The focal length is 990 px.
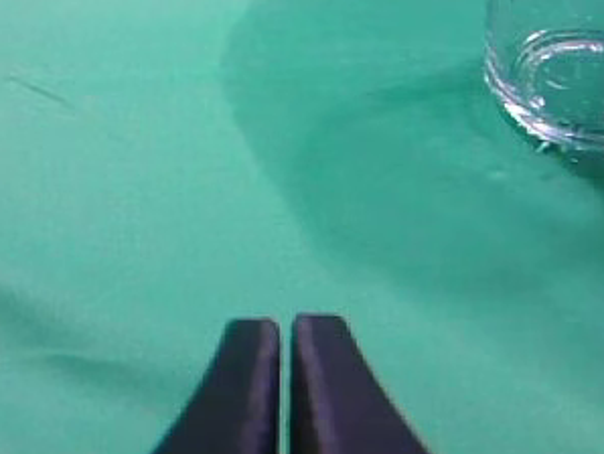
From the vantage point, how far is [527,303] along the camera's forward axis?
0.291 m

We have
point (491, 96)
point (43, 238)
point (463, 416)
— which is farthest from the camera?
point (491, 96)

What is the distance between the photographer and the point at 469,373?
27.4cm

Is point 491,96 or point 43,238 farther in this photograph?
point 491,96

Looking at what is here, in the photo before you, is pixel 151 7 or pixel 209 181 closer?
pixel 209 181

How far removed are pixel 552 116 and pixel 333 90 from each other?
80 millimetres

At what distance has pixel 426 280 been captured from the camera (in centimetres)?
29.8

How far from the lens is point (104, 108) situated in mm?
358

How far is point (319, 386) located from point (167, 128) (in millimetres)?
260

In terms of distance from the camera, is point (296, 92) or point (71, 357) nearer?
point (71, 357)

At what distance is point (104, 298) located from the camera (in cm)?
29.3

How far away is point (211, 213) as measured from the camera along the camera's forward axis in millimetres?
320

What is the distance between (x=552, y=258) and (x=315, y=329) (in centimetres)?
20.0

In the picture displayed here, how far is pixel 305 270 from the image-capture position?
0.991 ft

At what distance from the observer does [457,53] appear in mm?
380

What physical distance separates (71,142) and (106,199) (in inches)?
1.31

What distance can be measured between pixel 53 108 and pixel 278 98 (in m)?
0.082

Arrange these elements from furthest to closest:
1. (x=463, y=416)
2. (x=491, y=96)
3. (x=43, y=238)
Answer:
1. (x=491, y=96)
2. (x=43, y=238)
3. (x=463, y=416)

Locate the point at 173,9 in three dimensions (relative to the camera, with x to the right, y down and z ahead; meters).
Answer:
(-0.053, -0.090, 0.403)

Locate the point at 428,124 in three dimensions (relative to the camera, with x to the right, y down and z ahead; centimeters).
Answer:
(4.5, -3.6, 35.1)

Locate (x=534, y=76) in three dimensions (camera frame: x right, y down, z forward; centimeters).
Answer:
(7.5, -4.9, 32.4)

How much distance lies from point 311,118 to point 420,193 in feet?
0.174

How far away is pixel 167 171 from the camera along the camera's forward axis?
33.4cm
